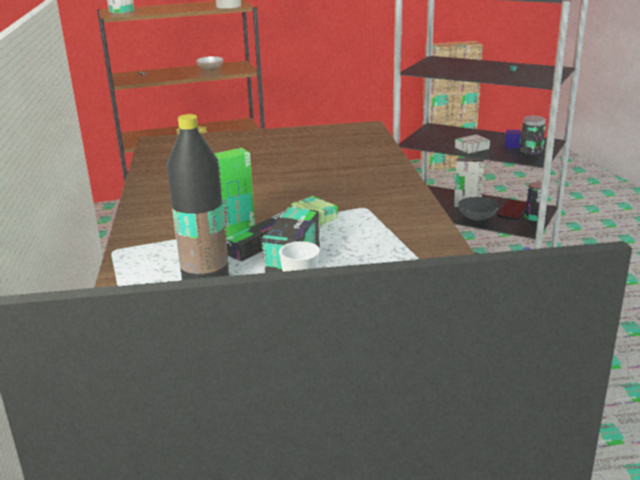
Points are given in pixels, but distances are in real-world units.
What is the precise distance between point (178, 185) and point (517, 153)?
57.82 inches

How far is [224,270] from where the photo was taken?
1.317m

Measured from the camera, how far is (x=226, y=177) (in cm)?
143.4

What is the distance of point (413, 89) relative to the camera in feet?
14.102

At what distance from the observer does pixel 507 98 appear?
14.773ft

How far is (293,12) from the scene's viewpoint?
12.835 feet

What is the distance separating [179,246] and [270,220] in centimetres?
25.7

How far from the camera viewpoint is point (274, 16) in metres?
3.892

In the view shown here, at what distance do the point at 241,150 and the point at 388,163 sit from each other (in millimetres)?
537

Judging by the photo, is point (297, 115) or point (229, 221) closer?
point (229, 221)

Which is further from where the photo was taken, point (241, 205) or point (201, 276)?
point (241, 205)

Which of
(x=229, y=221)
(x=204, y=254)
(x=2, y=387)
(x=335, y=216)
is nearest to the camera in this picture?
(x=2, y=387)

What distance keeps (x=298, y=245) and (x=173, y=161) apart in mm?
256

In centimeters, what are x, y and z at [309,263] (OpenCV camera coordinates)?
(-1.8, 3.9, 122.9)

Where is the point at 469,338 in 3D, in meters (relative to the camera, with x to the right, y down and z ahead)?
(0.181, 0.119, 0.889)

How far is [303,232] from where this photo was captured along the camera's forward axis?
1.345m

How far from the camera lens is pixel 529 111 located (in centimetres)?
458.6
